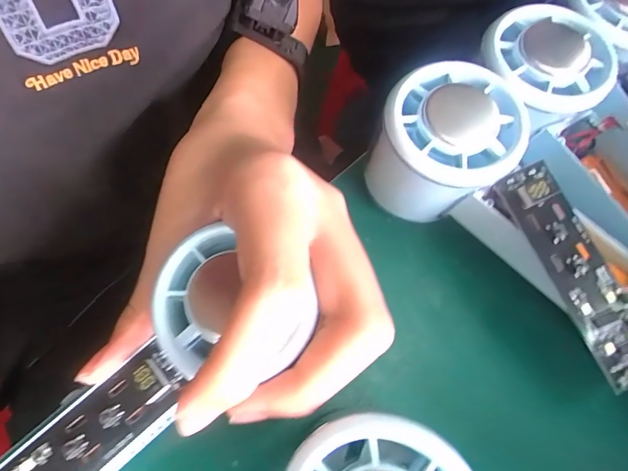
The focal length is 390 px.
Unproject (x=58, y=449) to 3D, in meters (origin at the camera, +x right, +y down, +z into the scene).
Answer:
(-0.089, 0.074, 0.129)

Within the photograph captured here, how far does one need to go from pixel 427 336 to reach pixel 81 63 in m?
0.260

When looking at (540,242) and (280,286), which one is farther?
(540,242)

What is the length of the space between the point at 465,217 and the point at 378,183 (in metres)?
0.044

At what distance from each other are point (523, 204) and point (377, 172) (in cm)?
6.1

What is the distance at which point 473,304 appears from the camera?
216 mm

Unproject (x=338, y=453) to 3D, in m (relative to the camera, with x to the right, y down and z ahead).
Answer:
(0.007, 0.064, 0.117)

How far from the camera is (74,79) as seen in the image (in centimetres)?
21.8

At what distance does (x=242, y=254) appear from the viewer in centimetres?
11.7

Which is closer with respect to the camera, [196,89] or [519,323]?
[519,323]

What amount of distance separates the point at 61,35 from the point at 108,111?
45 millimetres

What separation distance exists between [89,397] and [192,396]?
5.9cm

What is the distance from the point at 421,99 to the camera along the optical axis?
6.76 inches

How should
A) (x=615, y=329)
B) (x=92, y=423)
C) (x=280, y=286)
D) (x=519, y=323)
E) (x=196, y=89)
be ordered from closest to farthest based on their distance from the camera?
(x=280, y=286)
(x=92, y=423)
(x=615, y=329)
(x=519, y=323)
(x=196, y=89)

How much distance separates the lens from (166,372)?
0.459 feet

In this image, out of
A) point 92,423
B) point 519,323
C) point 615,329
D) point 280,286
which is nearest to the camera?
point 280,286

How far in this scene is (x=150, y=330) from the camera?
0.142 metres

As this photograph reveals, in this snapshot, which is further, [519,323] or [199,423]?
[519,323]

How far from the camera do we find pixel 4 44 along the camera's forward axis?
186 millimetres

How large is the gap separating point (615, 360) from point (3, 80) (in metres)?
0.311

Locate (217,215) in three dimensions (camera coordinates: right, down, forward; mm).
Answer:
(-36, -7, 141)

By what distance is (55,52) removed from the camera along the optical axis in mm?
202

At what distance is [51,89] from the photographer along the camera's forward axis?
0.699ft
